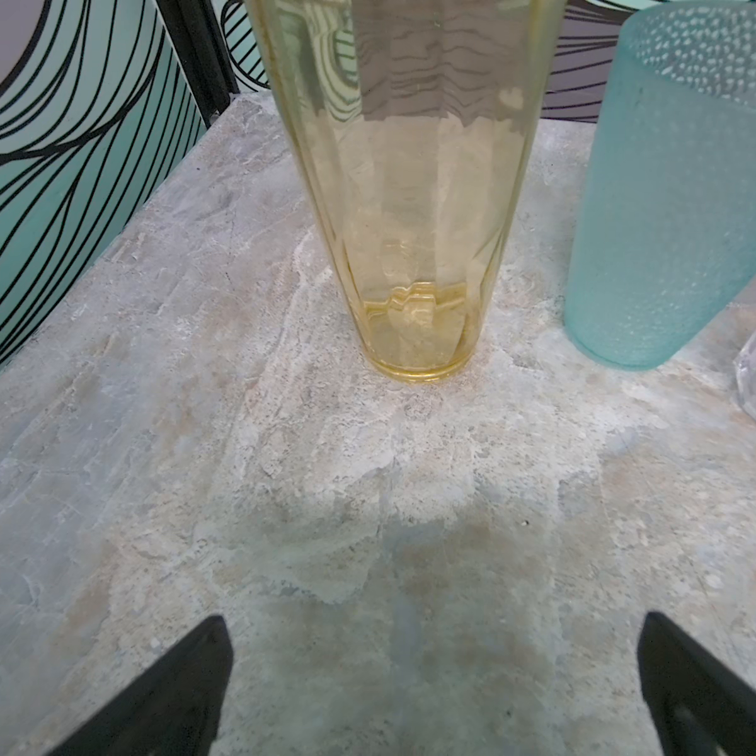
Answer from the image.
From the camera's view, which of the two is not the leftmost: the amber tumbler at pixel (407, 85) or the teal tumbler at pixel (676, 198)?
The teal tumbler
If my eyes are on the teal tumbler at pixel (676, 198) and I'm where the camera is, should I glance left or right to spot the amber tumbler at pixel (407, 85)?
Left
